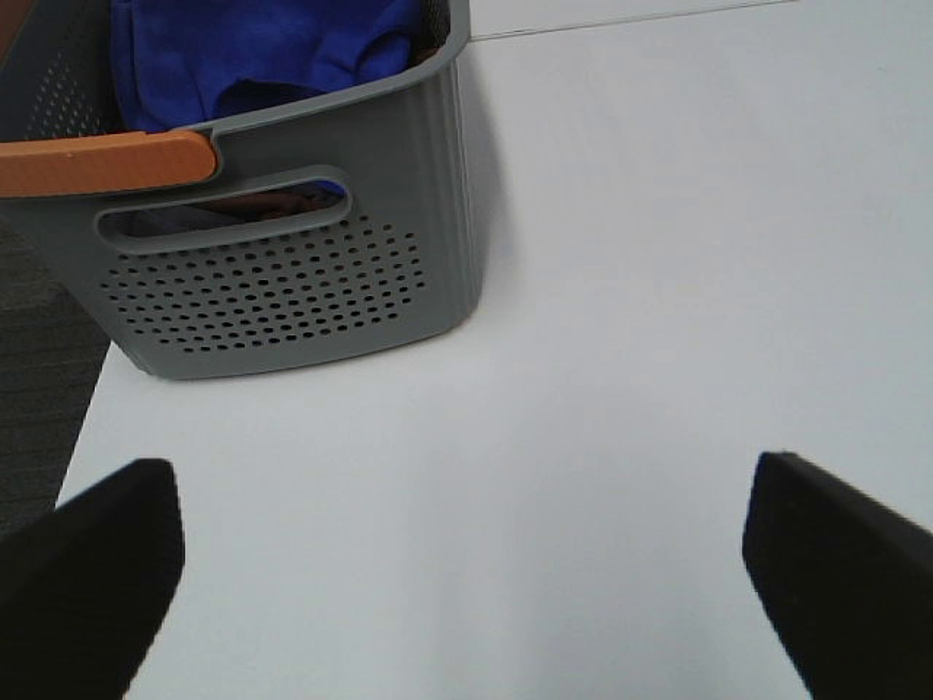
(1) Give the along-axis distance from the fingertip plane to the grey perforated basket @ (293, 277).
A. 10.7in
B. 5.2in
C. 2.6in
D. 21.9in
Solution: A. 10.7in
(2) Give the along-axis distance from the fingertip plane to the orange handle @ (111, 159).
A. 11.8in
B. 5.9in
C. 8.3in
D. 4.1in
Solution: C. 8.3in
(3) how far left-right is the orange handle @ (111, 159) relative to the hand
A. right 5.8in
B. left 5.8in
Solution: B. left 5.8in
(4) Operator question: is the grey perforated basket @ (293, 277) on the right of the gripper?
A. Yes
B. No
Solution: B. No
